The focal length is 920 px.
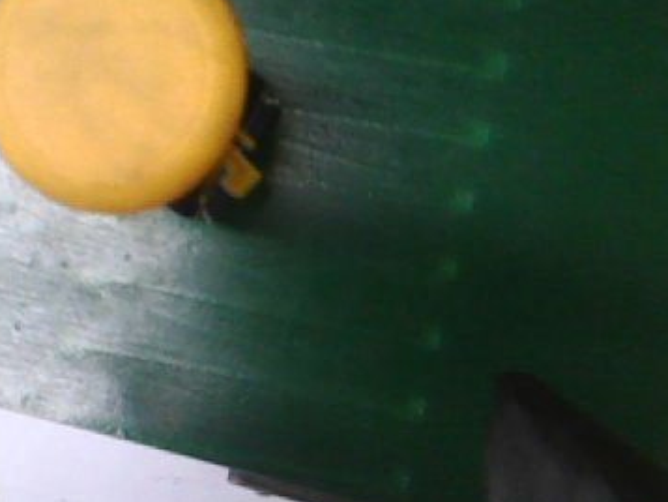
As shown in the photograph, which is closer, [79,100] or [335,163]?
[79,100]

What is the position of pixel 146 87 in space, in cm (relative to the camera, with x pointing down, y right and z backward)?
(-2.3, -2.6, -12.6)

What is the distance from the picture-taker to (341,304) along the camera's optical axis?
0.658ft

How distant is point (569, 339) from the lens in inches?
8.04

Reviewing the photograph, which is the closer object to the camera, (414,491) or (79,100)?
(79,100)

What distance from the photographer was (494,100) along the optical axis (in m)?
0.201

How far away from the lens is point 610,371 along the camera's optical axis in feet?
0.672

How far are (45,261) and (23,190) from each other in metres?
0.016

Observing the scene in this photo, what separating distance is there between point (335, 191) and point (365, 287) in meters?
0.022

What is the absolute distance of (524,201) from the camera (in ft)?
0.665

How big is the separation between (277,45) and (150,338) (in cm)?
6.9

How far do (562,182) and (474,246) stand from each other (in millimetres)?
23

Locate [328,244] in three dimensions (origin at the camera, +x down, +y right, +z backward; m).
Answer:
(-0.001, -0.001, -0.200)

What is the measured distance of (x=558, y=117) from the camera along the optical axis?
0.664 feet

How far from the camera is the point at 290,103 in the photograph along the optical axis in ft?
0.650

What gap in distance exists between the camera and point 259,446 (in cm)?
20.1

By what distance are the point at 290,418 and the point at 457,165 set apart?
0.065 metres

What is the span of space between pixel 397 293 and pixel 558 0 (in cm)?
7.1

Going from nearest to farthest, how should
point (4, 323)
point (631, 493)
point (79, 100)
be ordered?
point (631, 493), point (79, 100), point (4, 323)

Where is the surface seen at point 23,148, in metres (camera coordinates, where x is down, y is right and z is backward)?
(-0.014, -0.044, -0.126)

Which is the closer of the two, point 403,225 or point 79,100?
point 79,100

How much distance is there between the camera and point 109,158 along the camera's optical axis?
0.126 metres

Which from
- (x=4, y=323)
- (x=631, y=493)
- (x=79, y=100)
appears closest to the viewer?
(x=631, y=493)
